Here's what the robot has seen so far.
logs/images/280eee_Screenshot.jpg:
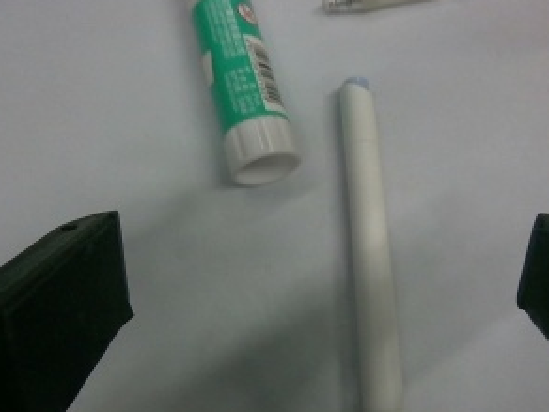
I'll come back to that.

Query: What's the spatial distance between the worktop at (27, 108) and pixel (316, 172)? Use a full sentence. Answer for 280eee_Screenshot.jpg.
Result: Going straight from the worktop at (27, 108) to pixel (316, 172) covers 120mm.
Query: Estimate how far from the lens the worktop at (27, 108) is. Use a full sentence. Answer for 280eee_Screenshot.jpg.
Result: As far as I can tell, the worktop at (27, 108) is 166mm from the camera.
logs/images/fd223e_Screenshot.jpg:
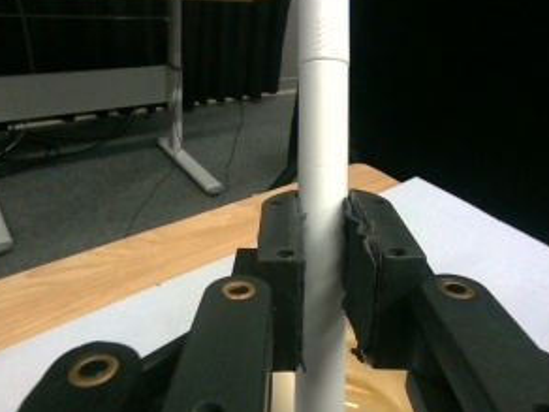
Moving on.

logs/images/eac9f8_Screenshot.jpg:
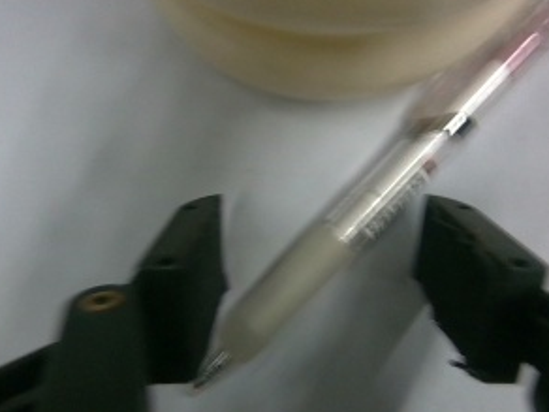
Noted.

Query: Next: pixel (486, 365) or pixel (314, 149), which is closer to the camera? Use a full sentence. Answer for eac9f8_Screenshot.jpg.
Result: Between pixel (314, 149) and pixel (486, 365), the nearer to the camera turns out to be pixel (486, 365).
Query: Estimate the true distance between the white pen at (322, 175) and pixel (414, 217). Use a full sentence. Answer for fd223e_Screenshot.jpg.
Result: The actual distance between the white pen at (322, 175) and pixel (414, 217) is close to 434mm.
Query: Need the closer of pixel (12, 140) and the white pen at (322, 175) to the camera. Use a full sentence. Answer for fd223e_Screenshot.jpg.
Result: Comparing how far pixel (12, 140) and the white pen at (322, 175) are from the camera, the nearer is the white pen at (322, 175).
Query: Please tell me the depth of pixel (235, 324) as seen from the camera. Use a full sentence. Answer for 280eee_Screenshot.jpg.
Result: From where the picture was taken, pixel (235, 324) is about 140mm away.
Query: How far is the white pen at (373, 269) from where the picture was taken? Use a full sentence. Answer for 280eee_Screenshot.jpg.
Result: The range from the camera to the white pen at (373, 269) is 136mm.
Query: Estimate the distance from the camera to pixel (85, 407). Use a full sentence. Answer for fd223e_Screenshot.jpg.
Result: The camera is separated from pixel (85, 407) by 52mm.
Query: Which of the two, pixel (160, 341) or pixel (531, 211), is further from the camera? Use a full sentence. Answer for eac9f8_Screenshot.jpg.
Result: Out of pixel (160, 341) and pixel (531, 211), the one further from the camera is pixel (531, 211).
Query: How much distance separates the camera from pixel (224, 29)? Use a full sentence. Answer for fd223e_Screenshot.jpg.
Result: Pixel (224, 29) lies at roughly 2222mm from the camera.
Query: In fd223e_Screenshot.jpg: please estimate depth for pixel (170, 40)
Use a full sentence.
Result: The photo places pixel (170, 40) at a depth of 1601mm.
